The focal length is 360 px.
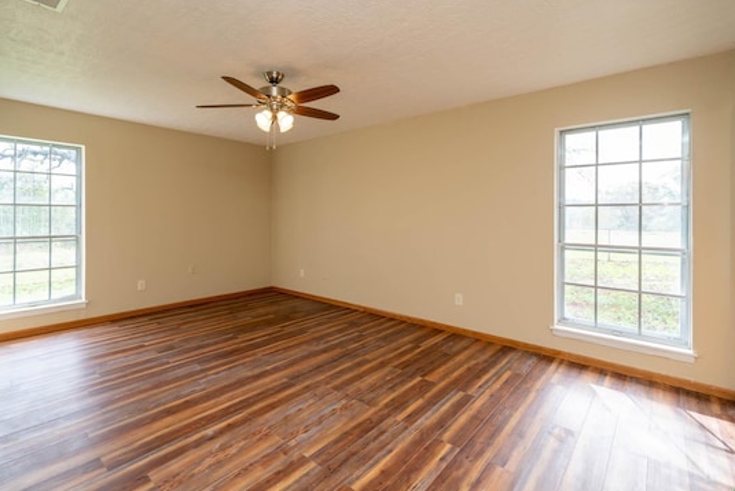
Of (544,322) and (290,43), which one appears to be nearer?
(290,43)

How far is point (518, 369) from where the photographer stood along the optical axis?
334cm

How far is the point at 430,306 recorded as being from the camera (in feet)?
15.1

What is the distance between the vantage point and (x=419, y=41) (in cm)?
261

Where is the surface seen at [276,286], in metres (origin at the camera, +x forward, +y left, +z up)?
(6.66, 1.70, -0.76)

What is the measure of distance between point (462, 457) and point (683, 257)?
2.58 m

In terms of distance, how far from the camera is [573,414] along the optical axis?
2614 millimetres

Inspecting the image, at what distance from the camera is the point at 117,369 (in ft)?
10.4

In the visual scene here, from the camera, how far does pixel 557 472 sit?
2.02 metres

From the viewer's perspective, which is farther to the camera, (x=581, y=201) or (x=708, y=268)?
(x=581, y=201)

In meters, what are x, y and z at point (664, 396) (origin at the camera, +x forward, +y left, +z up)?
(2.91, -2.28, -1.16)

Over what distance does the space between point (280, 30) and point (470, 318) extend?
11.3 feet

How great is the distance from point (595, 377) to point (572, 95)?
258 centimetres

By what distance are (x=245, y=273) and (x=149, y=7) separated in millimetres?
4625

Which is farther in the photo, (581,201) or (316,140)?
(316,140)

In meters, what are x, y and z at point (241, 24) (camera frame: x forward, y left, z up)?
(2.33, 0.85, 1.48)

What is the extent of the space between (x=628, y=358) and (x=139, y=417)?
12.9ft

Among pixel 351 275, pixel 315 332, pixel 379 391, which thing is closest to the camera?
pixel 379 391

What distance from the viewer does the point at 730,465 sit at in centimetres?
212

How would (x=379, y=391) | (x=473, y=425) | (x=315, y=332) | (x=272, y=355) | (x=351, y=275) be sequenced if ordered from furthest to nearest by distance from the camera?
1. (x=351, y=275)
2. (x=315, y=332)
3. (x=272, y=355)
4. (x=379, y=391)
5. (x=473, y=425)

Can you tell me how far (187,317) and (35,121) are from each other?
291 cm

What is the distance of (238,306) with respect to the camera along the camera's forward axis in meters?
5.52

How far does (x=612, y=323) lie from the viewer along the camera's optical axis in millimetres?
3465
